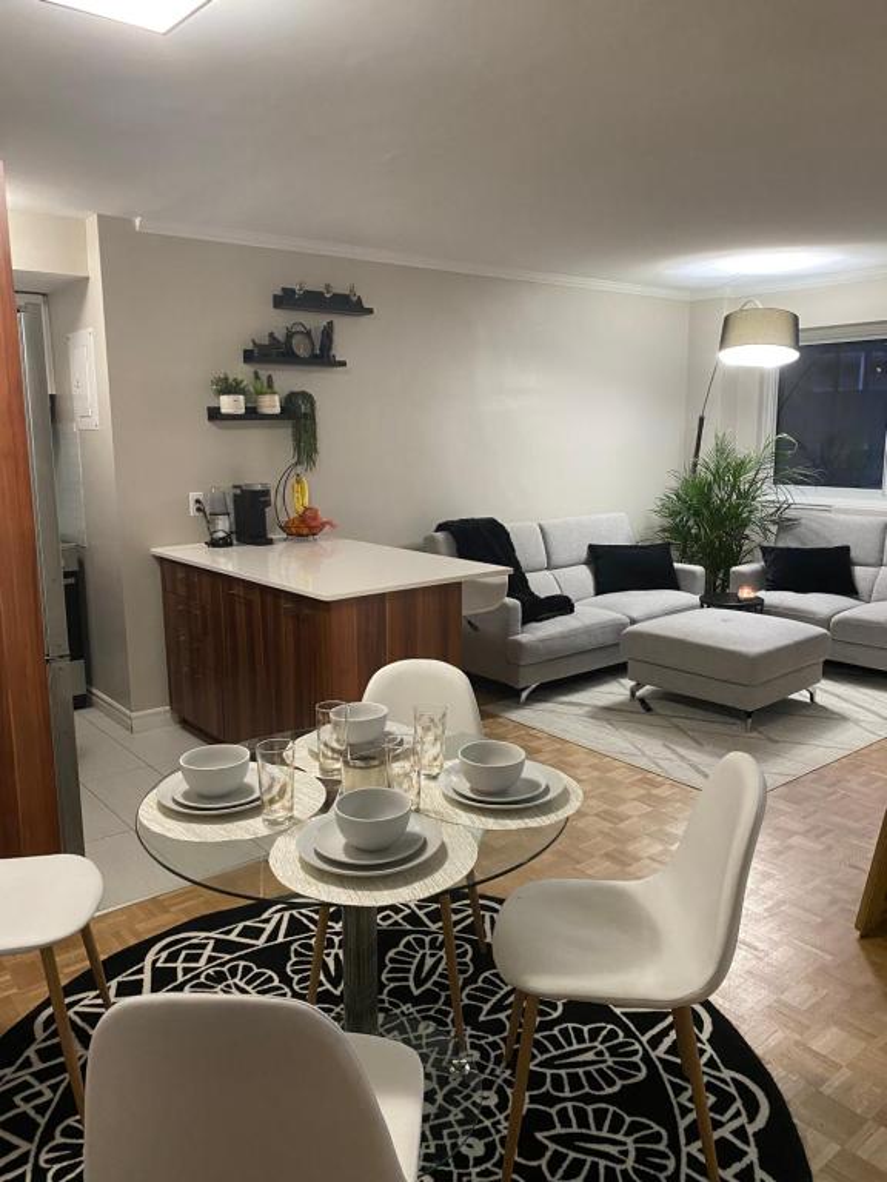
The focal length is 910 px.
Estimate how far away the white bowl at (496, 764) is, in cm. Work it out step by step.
Endpoints: (458, 761), (526, 761)
Physical size ≈ 13.8 cm
Size in pixels = 526 - 458 = 68 px
Distance from the camera = focal length · physical size / size in pixels = 910 · 13.8 / 68 = 184.7 cm
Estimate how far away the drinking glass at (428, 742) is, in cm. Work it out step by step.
Endpoints: (430, 706), (428, 778)
Physical size ≈ 15.5 cm
Size in pixels = √((430 - 428)² + (778 - 706)²) = 72 px
Distance from the camera = focal length · physical size / size in pixels = 910 · 15.5 / 72 = 195.9 cm
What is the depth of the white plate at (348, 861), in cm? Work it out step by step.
Endpoints: (296, 844), (441, 846)
Physical size ≈ 25.9 cm
Size in pixels = √((441 - 296)² + (846 - 844)²) = 145 px
Distance from the camera = focal length · physical size / size in pixels = 910 · 25.9 / 145 = 162.5 cm
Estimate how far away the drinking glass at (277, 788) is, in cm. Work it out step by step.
Endpoints: (275, 738), (277, 826)
Physical size ≈ 17.3 cm
Size in pixels = √((277 - 275)² + (826 - 738)²) = 88 px
Distance from the camera = focal length · physical size / size in pixels = 910 · 17.3 / 88 = 178.9 cm
